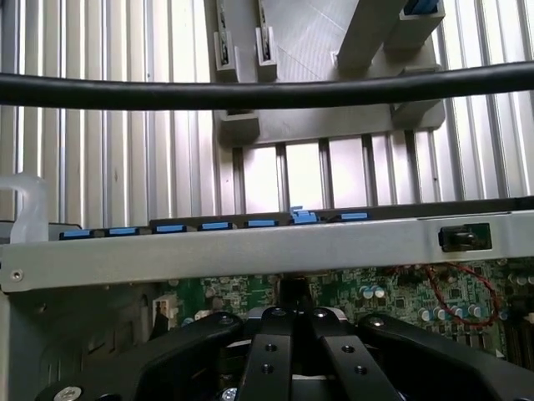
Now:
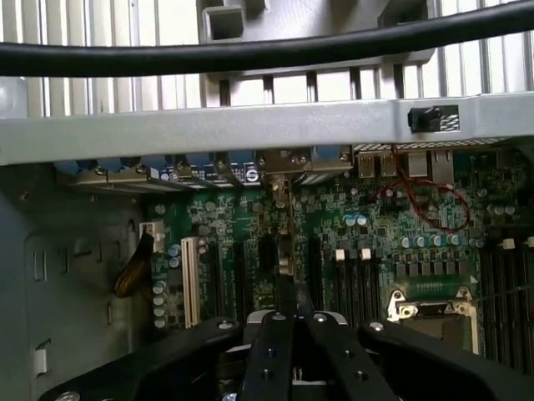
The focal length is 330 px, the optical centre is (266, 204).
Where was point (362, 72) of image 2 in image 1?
[374, 138]
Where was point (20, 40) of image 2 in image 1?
[40, 113]
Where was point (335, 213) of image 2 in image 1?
[351, 284]
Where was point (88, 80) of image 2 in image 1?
[104, 150]
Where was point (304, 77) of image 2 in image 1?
[316, 144]
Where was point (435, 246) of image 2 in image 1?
[456, 317]
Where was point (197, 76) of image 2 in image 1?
[210, 142]
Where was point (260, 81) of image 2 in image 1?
[273, 148]
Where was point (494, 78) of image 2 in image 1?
[505, 143]
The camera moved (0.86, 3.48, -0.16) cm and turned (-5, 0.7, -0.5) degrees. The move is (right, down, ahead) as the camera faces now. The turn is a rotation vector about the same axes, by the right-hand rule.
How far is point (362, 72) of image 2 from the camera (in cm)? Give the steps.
In image 1: (374, 138)
Lens distortion: small
With the camera's turn undone = (374, 138) rotated by (5, -0.7, 0.5) degrees = (373, 109)
Shift in y = 109 − 72 = 37 px
Pixels from centre = 109 − 204 = -95 px
Depth = (focal length × move down − pixels from centre × move ahead) ÷ shift = (330 × 3.48 − (-95) × (-0.16)) ÷ 37 = (1148.4 − 15.2) ÷ 37 = 1133.2 ÷ 37 = 30.6 cm
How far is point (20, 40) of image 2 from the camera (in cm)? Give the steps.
In image 1: (40, 113)
Lens distortion: small
With the camera's turn undone = (40, 113) rotated by (5, -0.7, 0.5) degrees = (28, 78)
Shift in y = 78 − 40 = 38 px
Pixels from centre = 78 − 204 = -126 px
Depth = (focal length × move down − pixels from centre × move ahead) ÷ shift = (330 × 3.48 − (-126) × (-0.16)) ÷ 38 = (1148.4 − 20.16) ÷ 38 = 1128.24 ÷ 38 = 29.7 cm
